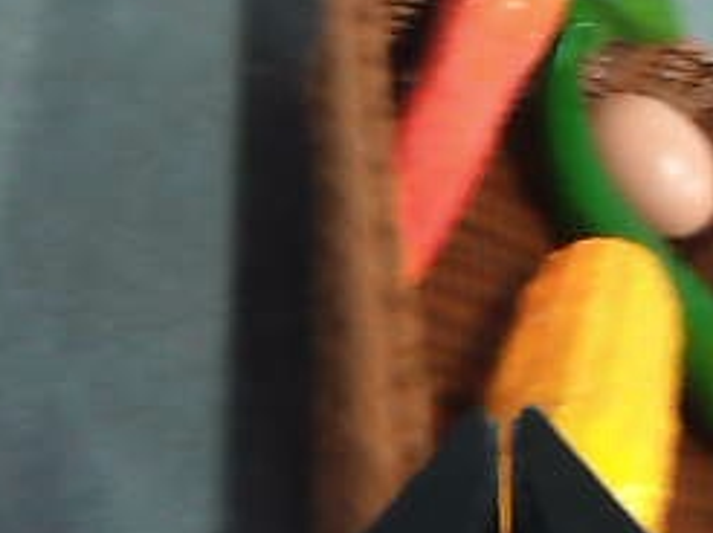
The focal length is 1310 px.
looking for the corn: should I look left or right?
right
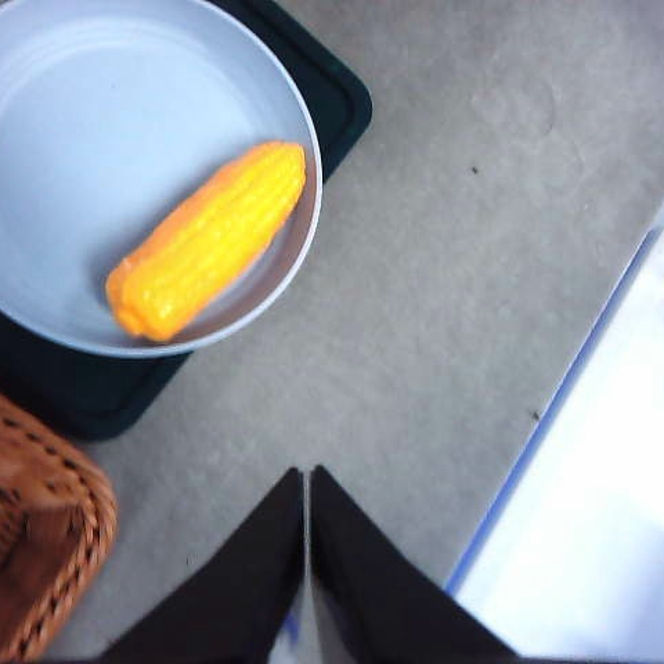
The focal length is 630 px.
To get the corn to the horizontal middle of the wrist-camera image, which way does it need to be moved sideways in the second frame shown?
right
